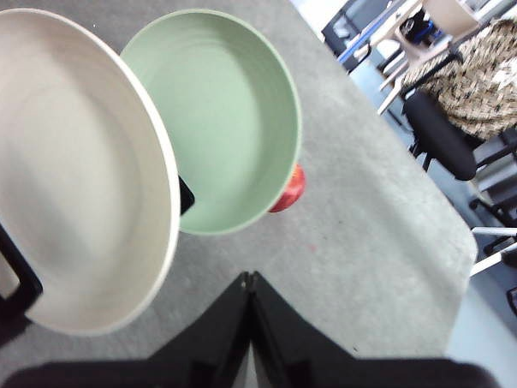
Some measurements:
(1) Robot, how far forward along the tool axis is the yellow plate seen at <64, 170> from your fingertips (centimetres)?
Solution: 16.2 cm
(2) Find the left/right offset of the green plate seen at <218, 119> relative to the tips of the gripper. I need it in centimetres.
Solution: 2.9 cm left
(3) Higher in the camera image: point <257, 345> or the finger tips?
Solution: The finger tips
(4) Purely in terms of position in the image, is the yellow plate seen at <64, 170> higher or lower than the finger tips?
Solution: Higher
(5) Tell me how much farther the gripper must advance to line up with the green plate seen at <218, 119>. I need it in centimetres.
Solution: 25.8 cm
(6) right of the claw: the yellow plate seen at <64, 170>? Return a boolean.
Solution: False
